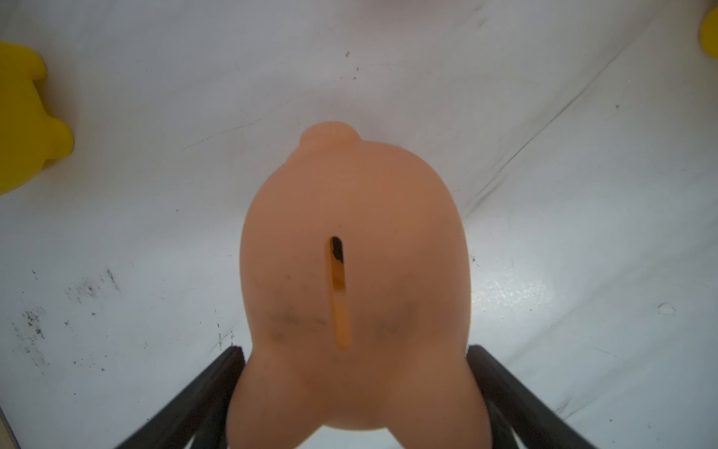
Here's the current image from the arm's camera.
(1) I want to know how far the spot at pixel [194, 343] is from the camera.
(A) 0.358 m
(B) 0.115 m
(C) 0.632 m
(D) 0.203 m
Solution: D
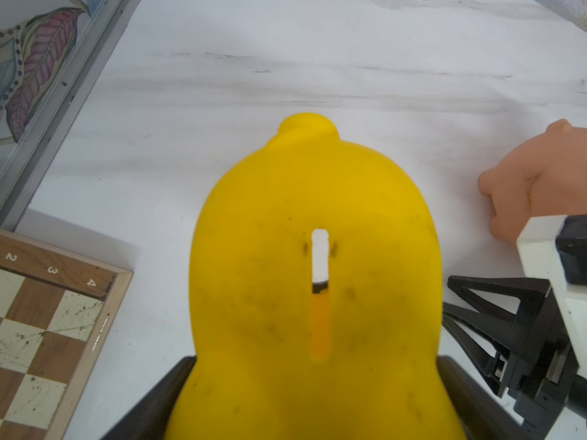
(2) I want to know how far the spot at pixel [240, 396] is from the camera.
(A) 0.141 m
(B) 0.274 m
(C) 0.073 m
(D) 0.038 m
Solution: C
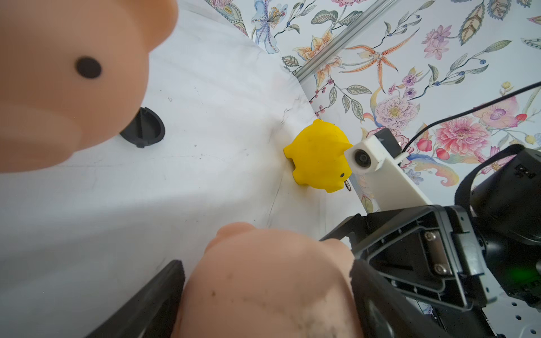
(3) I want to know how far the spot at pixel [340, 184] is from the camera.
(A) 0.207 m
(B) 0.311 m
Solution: B
